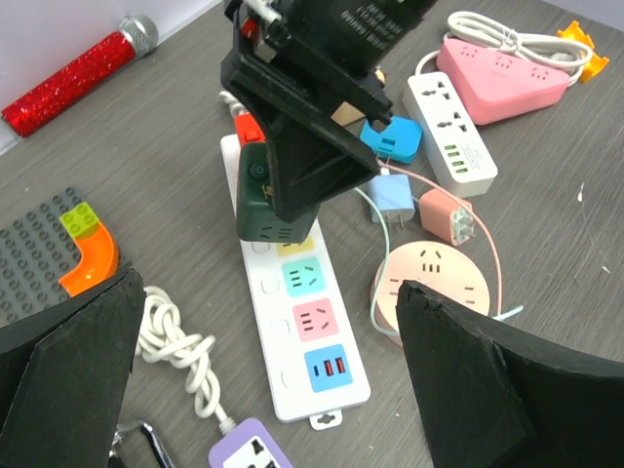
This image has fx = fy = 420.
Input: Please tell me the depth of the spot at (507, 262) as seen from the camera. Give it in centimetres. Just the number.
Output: 43.1
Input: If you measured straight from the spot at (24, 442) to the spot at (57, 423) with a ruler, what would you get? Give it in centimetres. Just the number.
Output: 1.1
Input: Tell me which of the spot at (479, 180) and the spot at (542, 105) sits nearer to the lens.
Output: spot at (479, 180)
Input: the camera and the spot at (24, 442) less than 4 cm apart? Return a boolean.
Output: false
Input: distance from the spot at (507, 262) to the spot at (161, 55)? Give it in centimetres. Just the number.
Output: 51.1
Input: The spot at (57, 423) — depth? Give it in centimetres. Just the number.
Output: 8.5
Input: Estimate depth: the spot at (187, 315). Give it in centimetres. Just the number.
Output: 39.8
